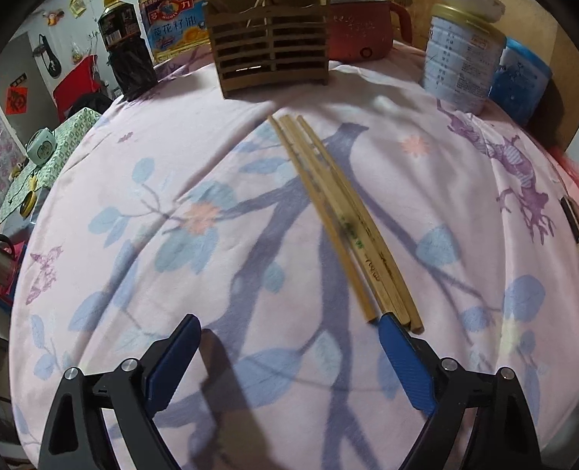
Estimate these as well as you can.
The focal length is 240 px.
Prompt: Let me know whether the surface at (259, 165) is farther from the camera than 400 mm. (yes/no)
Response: no

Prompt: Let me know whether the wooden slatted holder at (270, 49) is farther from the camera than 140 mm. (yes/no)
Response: yes

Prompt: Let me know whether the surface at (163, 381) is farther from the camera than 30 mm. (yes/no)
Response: yes

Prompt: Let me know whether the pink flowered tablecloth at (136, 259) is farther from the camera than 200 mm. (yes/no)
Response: no

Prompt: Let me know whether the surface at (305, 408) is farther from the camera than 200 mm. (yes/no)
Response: no

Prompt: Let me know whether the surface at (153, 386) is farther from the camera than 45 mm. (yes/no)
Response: yes

